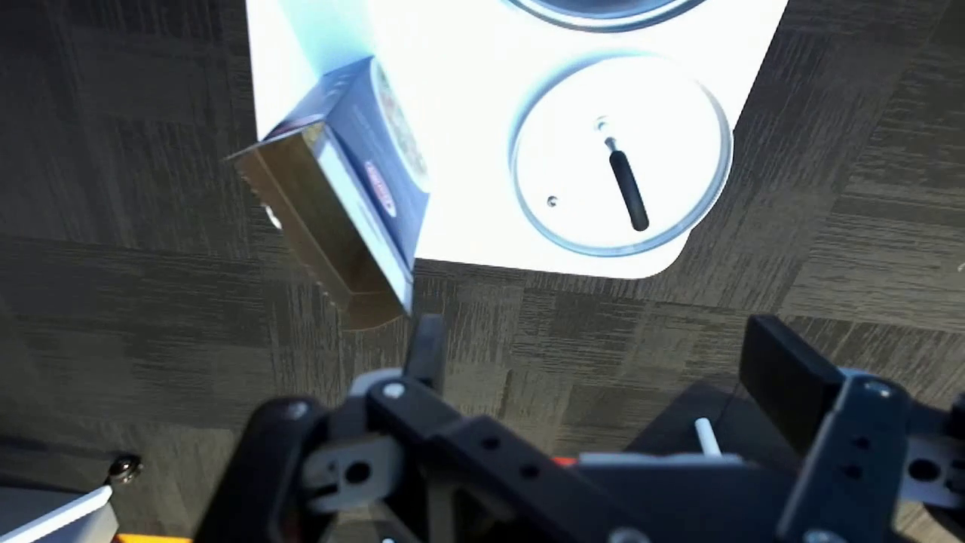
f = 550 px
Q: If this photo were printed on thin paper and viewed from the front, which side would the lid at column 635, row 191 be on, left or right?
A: Right.
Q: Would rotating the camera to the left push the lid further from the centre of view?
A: Yes.
